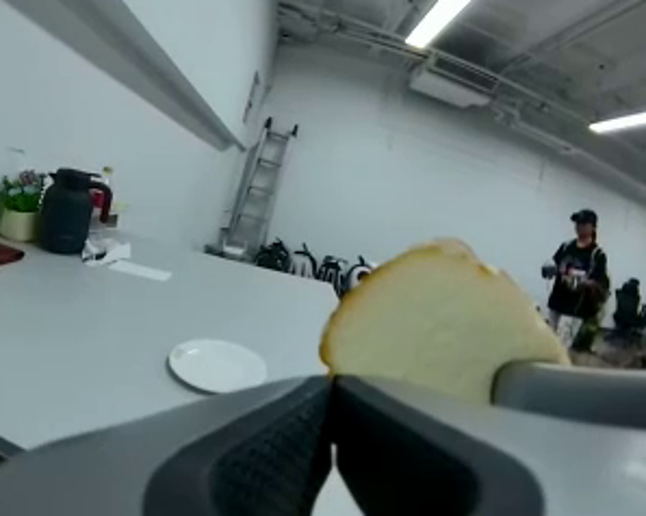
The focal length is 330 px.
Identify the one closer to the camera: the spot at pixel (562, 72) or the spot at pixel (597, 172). spot at pixel (562, 72)
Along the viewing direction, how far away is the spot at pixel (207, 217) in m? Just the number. 2.96
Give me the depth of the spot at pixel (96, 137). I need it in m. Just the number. 1.00
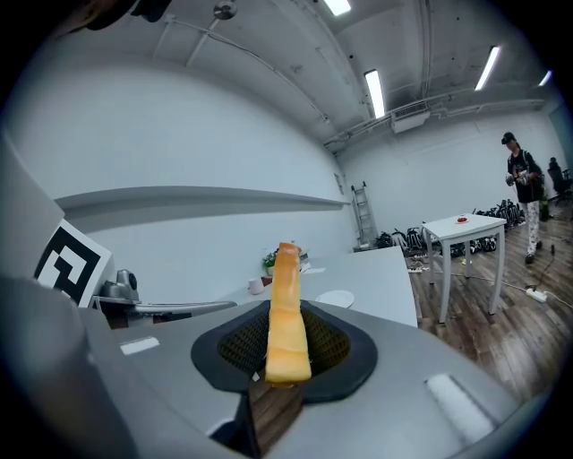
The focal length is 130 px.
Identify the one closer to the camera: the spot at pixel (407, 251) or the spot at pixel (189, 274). spot at pixel (189, 274)
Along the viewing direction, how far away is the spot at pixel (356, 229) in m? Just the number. 3.26
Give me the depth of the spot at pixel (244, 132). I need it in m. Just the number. 1.10
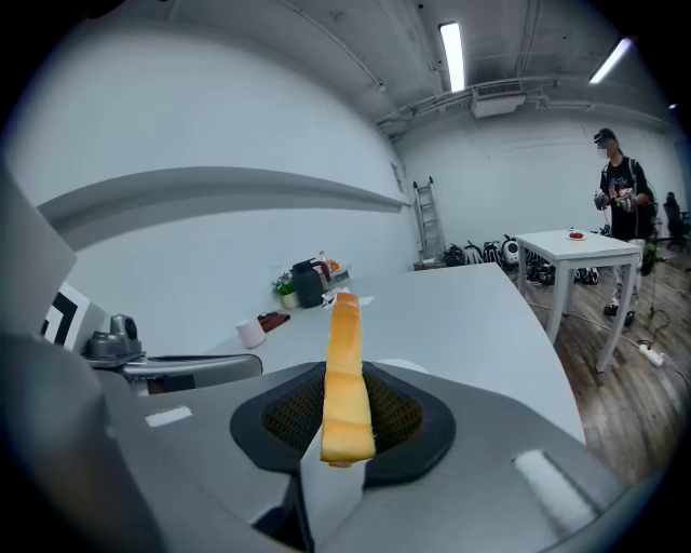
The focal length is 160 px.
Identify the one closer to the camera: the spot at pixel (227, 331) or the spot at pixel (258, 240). spot at pixel (227, 331)
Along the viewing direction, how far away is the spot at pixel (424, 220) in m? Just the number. 2.88
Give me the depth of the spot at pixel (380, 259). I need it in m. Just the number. 1.80
